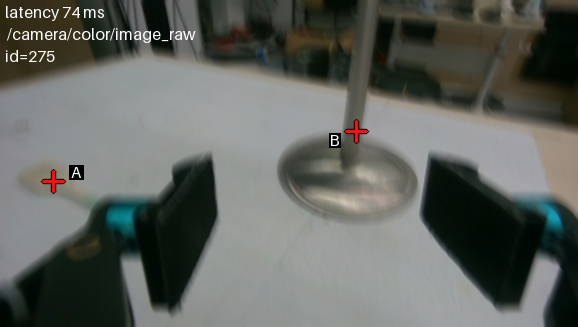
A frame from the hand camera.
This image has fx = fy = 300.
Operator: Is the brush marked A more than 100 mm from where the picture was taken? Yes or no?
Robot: Yes
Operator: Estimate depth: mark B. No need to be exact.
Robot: Looks like 289 mm.
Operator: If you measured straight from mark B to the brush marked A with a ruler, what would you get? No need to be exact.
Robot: The distance is about 312 mm.
